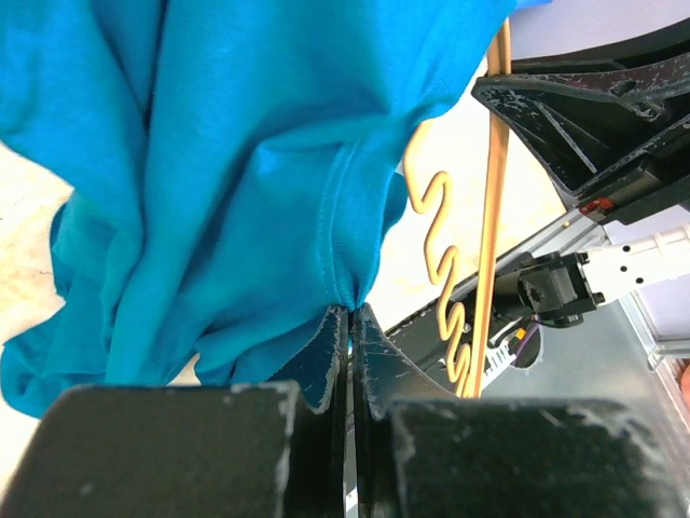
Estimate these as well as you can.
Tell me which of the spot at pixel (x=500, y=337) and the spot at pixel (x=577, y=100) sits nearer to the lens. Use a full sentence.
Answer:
Between the spot at pixel (x=500, y=337) and the spot at pixel (x=577, y=100), the one more in the foreground is the spot at pixel (x=577, y=100).
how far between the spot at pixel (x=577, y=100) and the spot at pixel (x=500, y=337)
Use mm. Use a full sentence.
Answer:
Between the spot at pixel (x=577, y=100) and the spot at pixel (x=500, y=337), the distance is 446 mm.
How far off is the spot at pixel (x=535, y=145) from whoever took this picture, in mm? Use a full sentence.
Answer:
In camera coordinates, the spot at pixel (x=535, y=145) has a depth of 227 mm.
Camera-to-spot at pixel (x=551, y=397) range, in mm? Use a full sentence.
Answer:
From the viewpoint of this photo, the spot at pixel (x=551, y=397) is 605 mm away.
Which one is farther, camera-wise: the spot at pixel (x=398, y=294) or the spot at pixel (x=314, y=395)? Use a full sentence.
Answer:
For the spot at pixel (x=398, y=294) versus the spot at pixel (x=314, y=395), the deeper object is the spot at pixel (x=398, y=294).
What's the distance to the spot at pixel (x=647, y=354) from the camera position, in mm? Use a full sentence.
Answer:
Measured from the camera, the spot at pixel (x=647, y=354) is 736 mm away.
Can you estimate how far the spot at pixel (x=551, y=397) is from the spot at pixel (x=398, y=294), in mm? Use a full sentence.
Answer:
Measured point to point, the spot at pixel (x=398, y=294) and the spot at pixel (x=551, y=397) are 287 mm apart.
